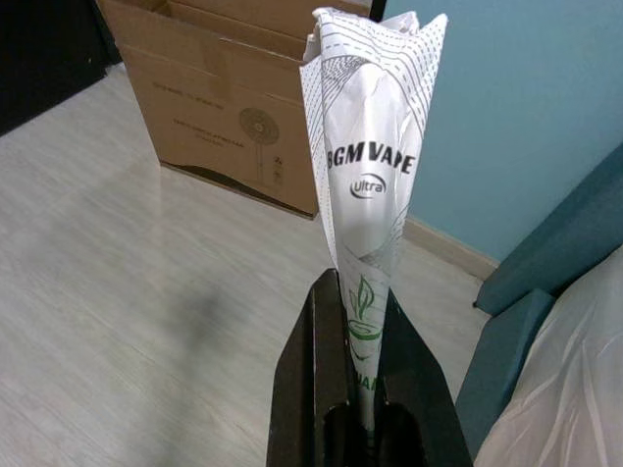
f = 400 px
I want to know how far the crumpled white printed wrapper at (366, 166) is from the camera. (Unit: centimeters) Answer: 6.3 centimeters
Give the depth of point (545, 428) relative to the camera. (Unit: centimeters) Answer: 46.0 centimeters
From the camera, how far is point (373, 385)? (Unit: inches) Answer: 2.7 inches
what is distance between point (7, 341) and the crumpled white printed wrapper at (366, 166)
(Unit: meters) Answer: 0.919 meters
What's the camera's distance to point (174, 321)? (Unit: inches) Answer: 31.5 inches
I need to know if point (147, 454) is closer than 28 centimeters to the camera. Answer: no
